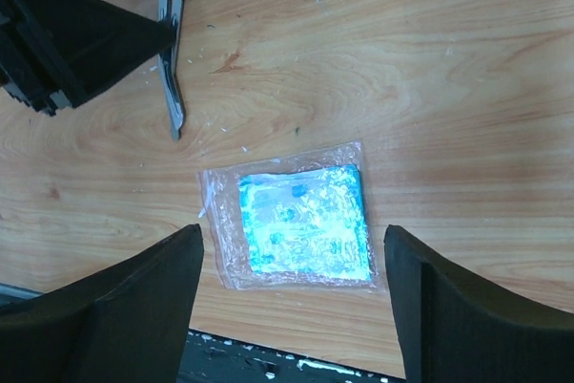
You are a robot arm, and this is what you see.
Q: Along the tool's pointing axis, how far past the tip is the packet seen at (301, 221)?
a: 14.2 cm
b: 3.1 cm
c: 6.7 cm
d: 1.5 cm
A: c
